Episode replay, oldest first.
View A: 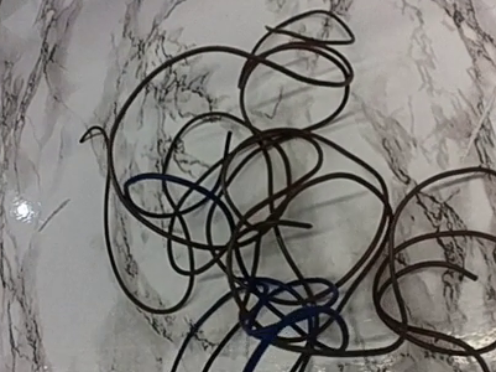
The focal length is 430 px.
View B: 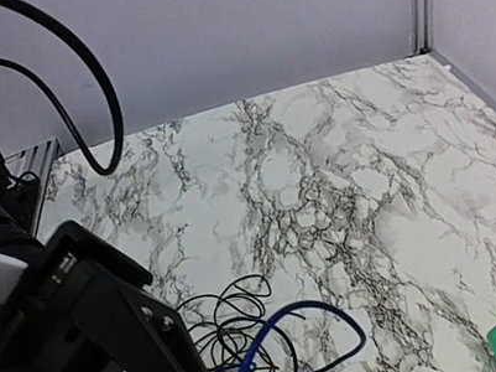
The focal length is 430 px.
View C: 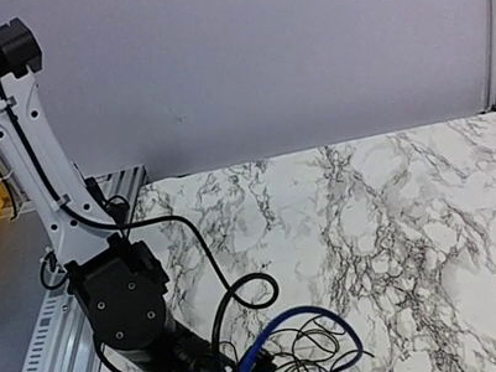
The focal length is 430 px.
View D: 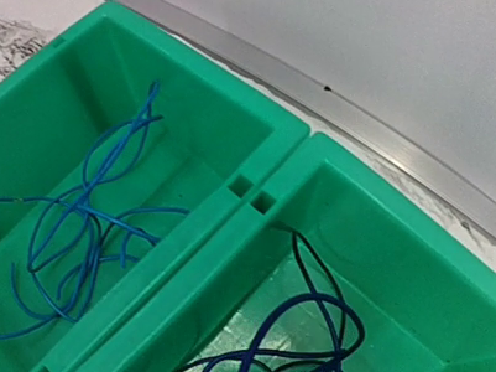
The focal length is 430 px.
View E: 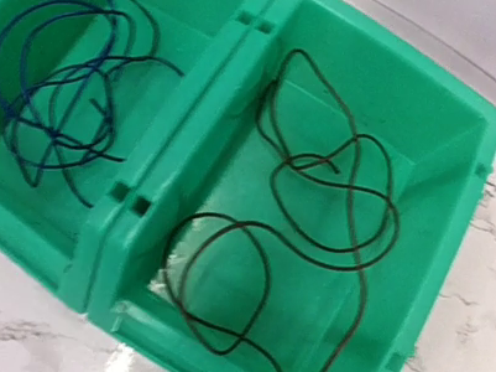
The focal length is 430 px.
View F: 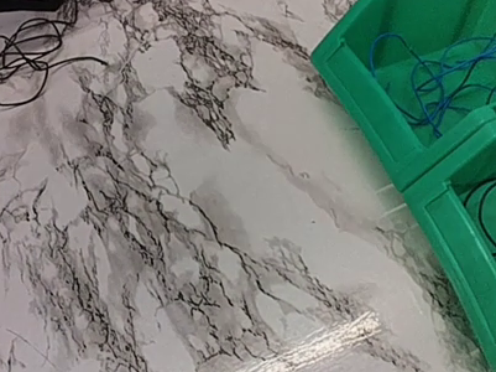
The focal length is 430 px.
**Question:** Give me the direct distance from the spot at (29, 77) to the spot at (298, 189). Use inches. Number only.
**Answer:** 9.9

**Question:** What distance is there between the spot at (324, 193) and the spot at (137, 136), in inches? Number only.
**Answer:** 5.4

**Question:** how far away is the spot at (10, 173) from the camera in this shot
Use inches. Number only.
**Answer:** 11.3

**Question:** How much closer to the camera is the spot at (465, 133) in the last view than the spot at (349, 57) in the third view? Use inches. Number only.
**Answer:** 20.2

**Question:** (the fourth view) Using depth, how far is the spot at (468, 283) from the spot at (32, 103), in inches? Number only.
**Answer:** 7.6

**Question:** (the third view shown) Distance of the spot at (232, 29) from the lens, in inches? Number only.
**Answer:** 27.1

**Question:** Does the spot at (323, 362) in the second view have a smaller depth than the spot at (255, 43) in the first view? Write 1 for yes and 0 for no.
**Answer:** 0

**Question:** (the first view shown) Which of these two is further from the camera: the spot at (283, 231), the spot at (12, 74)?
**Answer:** spot at (12, 74)

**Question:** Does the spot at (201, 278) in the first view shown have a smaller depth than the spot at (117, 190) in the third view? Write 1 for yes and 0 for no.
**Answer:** 1

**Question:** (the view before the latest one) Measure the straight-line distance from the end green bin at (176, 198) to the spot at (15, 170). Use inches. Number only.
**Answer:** 4.7

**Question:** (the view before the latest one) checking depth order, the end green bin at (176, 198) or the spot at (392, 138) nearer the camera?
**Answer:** end green bin at (176, 198)

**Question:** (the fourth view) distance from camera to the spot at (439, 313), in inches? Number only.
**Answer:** 6.0

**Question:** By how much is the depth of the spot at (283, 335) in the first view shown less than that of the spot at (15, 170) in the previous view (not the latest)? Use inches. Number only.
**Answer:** 2.8

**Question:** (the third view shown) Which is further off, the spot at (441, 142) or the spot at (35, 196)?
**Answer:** spot at (441, 142)

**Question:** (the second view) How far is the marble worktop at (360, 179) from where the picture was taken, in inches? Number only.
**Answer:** 20.4

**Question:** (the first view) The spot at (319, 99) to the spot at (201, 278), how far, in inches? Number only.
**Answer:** 3.6

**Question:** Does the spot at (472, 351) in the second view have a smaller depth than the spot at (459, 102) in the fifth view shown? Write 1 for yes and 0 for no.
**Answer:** 0

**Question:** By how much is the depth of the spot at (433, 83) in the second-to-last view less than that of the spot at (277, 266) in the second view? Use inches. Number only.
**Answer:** 10.8

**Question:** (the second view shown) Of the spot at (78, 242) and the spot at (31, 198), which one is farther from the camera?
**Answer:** spot at (31, 198)

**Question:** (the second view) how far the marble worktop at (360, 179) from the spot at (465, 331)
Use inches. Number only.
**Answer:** 9.1

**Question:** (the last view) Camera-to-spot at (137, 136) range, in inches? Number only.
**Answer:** 11.8

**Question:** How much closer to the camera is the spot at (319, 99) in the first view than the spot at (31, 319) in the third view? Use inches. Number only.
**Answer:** 15.2

